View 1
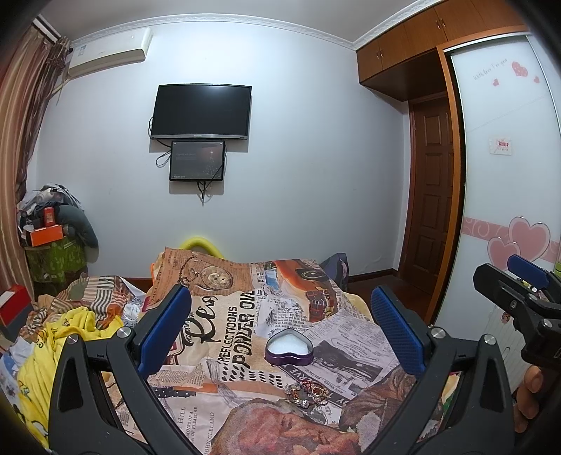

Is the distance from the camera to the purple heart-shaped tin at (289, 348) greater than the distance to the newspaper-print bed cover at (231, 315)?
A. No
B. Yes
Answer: A
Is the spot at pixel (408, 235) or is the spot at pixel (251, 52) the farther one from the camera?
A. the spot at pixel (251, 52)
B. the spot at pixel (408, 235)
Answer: B
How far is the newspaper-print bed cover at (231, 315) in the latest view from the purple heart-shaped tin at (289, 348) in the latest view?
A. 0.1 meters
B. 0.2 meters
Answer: B
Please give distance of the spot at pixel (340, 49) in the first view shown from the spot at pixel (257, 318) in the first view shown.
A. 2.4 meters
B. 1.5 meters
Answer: A
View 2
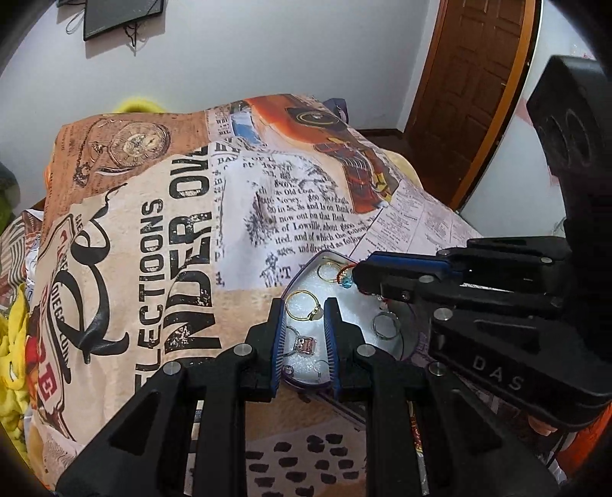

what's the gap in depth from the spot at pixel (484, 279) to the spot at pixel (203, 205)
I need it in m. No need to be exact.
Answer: 0.1 meters
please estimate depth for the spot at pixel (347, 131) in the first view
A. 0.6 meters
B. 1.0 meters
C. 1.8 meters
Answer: C
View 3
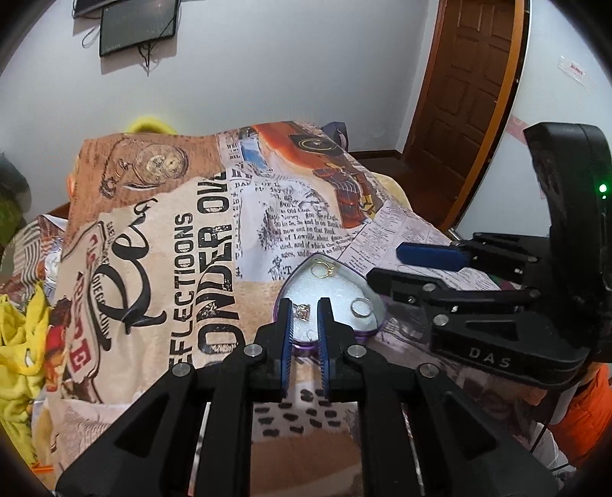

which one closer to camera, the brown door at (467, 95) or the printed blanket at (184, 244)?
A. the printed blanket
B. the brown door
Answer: A
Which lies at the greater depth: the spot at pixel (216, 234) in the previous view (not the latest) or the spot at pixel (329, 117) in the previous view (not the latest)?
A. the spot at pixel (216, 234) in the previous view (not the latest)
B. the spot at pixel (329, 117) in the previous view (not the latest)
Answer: B
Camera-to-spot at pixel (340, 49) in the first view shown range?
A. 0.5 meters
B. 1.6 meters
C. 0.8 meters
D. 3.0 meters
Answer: B
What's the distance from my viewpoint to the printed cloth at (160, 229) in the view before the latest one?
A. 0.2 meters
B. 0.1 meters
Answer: A
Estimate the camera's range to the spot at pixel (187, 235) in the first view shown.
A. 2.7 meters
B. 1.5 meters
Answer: B
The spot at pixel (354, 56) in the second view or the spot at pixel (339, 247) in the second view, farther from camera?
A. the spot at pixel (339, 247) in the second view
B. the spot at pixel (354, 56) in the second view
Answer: B
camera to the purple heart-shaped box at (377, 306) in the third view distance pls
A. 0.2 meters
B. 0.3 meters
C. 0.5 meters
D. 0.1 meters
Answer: A
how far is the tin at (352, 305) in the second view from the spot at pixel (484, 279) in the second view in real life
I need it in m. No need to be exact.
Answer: 0.1 meters
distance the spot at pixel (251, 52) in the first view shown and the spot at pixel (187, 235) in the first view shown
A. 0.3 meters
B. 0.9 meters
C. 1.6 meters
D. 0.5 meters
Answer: C
